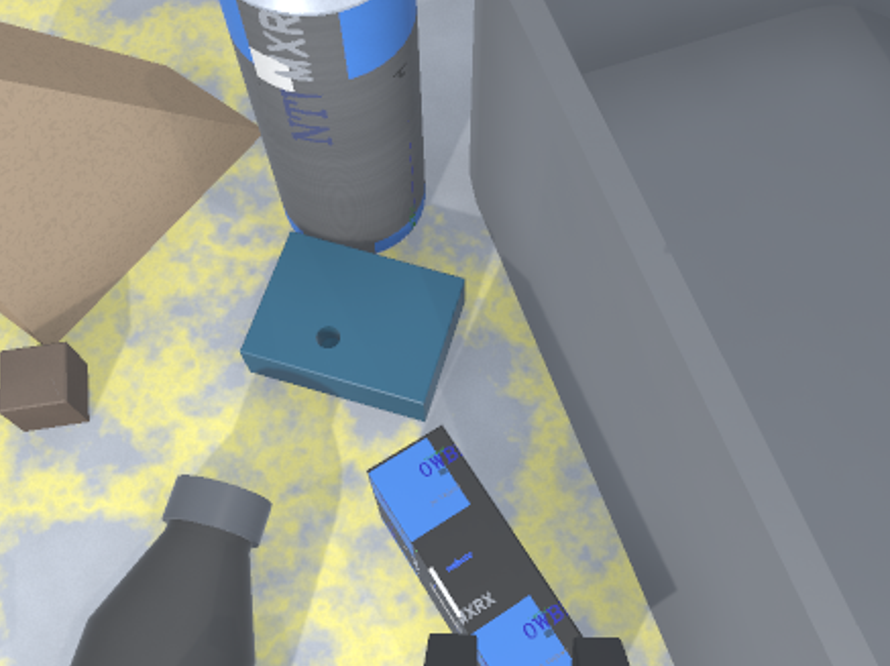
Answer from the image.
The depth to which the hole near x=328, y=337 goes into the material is 10 mm.
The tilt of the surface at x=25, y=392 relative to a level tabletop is 0 deg.
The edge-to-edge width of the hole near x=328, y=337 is 8 mm.
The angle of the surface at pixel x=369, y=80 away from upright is 0 deg.
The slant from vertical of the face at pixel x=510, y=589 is 90 deg.
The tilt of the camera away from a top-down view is 23 deg.
